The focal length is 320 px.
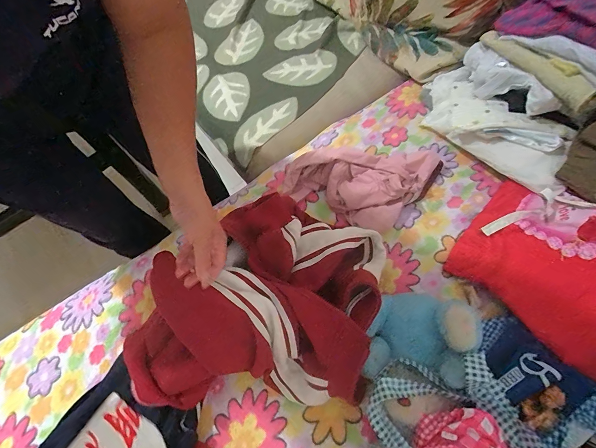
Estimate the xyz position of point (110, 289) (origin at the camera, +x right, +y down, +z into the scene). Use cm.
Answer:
(-37.4, 13.0, 63.4)

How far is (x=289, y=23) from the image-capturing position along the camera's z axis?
1.01m

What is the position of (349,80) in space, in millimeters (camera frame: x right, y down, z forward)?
(150, -416, 922)

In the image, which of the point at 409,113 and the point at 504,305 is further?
the point at 409,113

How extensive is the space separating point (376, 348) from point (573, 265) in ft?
1.25

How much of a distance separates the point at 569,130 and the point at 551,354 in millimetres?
413

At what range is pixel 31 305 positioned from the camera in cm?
122.4

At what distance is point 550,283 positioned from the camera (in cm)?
54.5

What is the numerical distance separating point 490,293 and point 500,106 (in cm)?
38.0

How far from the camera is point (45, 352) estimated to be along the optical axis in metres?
0.59

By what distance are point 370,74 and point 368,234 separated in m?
0.54

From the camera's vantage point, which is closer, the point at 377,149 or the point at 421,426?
the point at 421,426

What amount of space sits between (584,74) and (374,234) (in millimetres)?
452

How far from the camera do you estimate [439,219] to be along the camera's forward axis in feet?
2.15

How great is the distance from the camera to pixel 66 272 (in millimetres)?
1274

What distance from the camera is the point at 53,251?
1.27 meters

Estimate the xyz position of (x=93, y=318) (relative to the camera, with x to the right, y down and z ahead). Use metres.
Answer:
(-0.388, 0.179, 0.606)

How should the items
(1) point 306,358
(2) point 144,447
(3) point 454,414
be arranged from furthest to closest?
(1) point 306,358 > (3) point 454,414 > (2) point 144,447

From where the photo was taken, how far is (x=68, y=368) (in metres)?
0.58

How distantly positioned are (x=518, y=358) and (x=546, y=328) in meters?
0.07

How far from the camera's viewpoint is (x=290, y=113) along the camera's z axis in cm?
81.3

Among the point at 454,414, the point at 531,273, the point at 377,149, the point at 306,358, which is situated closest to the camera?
the point at 454,414

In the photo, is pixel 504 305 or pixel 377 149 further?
pixel 377 149
